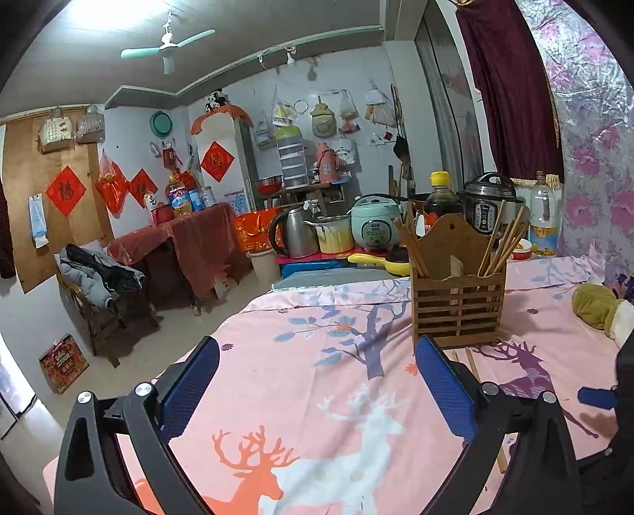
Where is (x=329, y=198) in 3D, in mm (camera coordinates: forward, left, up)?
(2151, -99, 651)

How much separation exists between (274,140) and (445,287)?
2520 mm

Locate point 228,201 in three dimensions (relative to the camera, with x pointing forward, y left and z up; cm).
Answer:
(233.9, 92.5, 70.9)

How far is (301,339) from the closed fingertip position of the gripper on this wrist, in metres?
0.312

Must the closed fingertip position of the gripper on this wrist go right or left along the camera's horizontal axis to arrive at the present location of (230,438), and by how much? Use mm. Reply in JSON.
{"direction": "left", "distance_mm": 101}

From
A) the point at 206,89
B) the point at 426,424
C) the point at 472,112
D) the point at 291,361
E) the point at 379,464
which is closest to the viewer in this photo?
the point at 379,464

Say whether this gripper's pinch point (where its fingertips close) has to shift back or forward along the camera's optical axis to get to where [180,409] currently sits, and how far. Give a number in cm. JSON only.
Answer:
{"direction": "back", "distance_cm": 6.5}

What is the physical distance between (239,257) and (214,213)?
53.4cm

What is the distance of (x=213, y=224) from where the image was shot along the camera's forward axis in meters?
1.832

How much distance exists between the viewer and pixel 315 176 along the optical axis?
2.163m

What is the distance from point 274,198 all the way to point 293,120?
0.874m

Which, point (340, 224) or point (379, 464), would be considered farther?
point (340, 224)

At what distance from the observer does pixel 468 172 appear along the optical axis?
6.039 feet

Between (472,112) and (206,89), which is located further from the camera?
(206,89)

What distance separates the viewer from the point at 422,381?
27.2 centimetres

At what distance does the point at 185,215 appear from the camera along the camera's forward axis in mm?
1531

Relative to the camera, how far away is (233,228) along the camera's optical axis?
6.761ft

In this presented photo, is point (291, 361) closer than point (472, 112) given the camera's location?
Yes

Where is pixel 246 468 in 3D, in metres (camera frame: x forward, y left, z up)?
(0.178, 0.072, -0.202)

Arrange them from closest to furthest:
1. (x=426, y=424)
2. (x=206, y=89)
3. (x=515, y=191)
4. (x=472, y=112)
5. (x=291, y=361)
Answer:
(x=426, y=424)
(x=291, y=361)
(x=515, y=191)
(x=472, y=112)
(x=206, y=89)

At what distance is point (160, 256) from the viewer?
1870 mm

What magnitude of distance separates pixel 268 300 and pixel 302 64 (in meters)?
2.599

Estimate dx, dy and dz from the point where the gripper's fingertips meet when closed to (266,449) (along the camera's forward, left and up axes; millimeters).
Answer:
(73, 55, -157)

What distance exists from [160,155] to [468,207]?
3002mm

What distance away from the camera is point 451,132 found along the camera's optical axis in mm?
1751

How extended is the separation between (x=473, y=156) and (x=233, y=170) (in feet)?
7.702

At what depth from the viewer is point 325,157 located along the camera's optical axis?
77.25 inches
